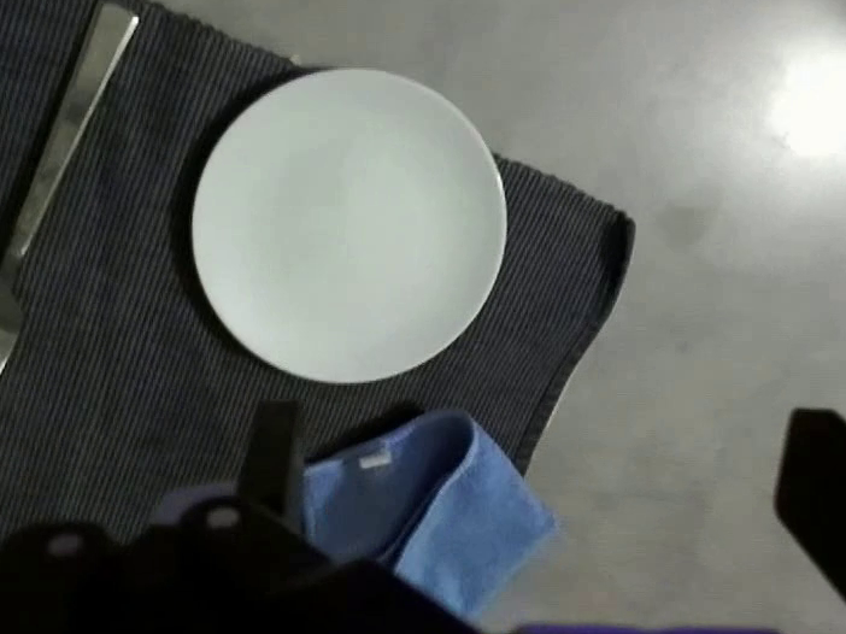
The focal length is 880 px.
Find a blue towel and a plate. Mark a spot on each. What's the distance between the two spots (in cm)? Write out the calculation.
Blue towel: at (419, 498), depth ~ 41.7 cm
Plate: at (351, 221), depth ~ 39.6 cm
Gap across the image ~ 13.2 cm
Depth gap = 41.7 - 39.6 = 2.1 cm
Distance = sqrt(gap across the image**2 + depth gap**2) = sqrt(13.2**2 + 2.1**2) = 13.4 cm
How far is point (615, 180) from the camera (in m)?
0.422
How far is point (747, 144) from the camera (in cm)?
43.1
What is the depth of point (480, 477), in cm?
40.2
